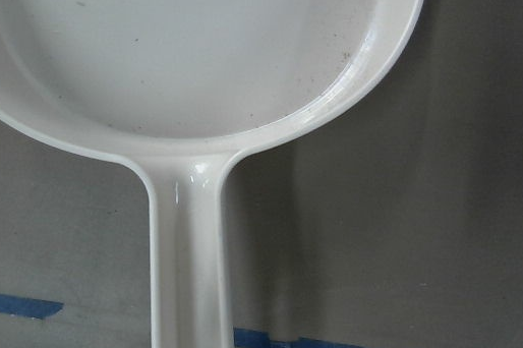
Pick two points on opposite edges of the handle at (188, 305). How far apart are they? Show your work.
Real size ≈ 3.0 cm
Edge pixels: (151, 306), (230, 304)
Apparent size = sqrt((230 - 151)^2 + (306 - 304)^2) = 79 px
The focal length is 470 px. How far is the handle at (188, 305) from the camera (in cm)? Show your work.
Distance = focal length * real size / apparent size = 470 * 3.0 / 79 = 17.8 cm
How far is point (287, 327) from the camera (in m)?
0.252
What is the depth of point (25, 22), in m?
0.248
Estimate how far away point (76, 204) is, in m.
0.252
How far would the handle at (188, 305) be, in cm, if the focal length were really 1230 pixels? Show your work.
Distance = focal length * real size / apparent size = 1230 * 3.0 / 79 = 46.7 cm
